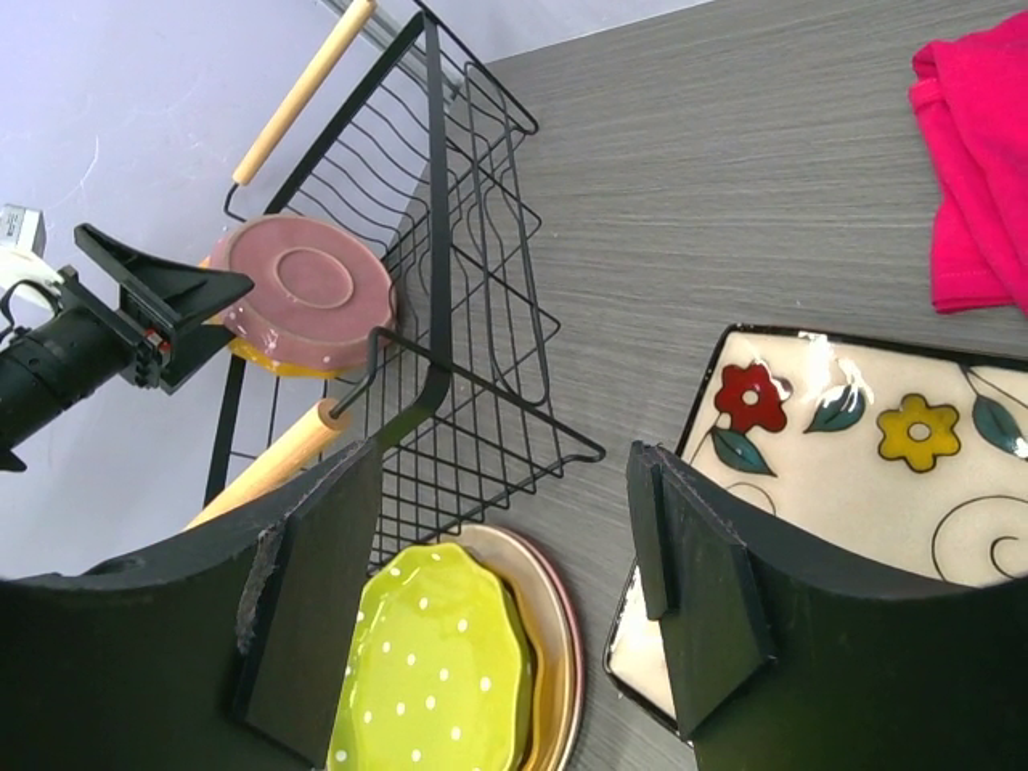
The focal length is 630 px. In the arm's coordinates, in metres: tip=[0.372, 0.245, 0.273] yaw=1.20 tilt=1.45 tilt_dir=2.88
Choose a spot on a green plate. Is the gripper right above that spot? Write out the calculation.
Green plate: pixel (437, 689)
Going straight down, the gripper lands at: (840, 614)
Error right in the picture ≈ -0.249 m
Error up in the picture ≈ -0.025 m
Picture right, in the arm's axes = (cos(yaw), sin(yaw)) = (cos(1.20), sin(1.20)) = (0.362, 0.932)
Picture up, in the arm's axes = (-sin(yaw), cos(yaw)) = (-0.932, 0.362)
Move = error right × picture right + error up × picture up = -0.249 × (0.362, 0.932) + (-0.025) × (-0.932, 0.362) = (-0.067, -0.241) m
Goal = tip + move = (0.372, 0.245) + (-0.067, -0.241) = (0.305, 0.004) m
Length of the move = √((-0.067)² + (-0.241)²) = 0.250 m
Lined up (within 0.02 m)? 0.250 ≥ 0.02, so no
